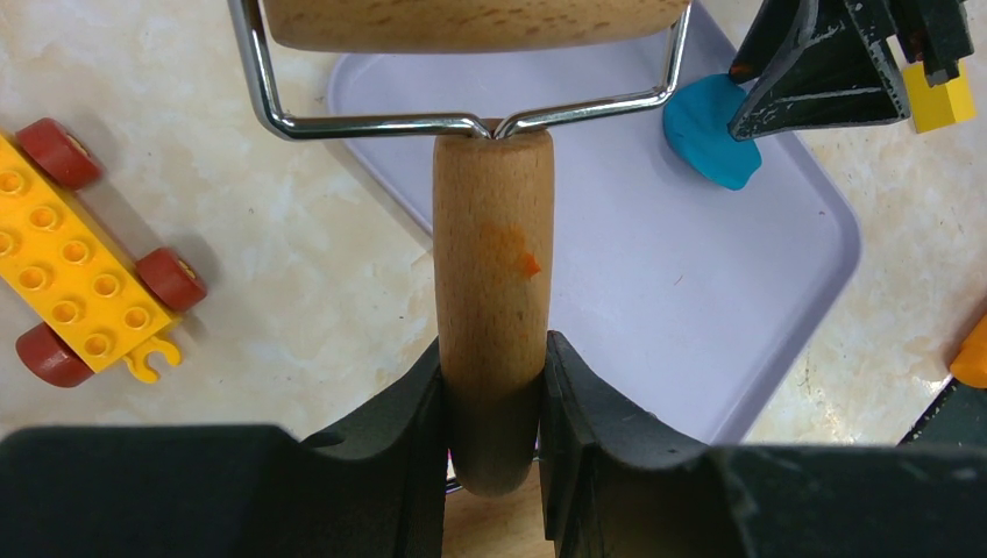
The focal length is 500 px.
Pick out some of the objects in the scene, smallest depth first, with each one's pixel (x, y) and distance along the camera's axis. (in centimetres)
- orange plastic object: [40, 349]; 18.4 cm
- yellow block: [52, 254]; 18.5 cm
- yellow toy brick car: [98, 307]; 18.9 cm
- orange plastic object: [44, 141]; 19.0 cm
- light purple tray: [691, 297]; 30.7 cm

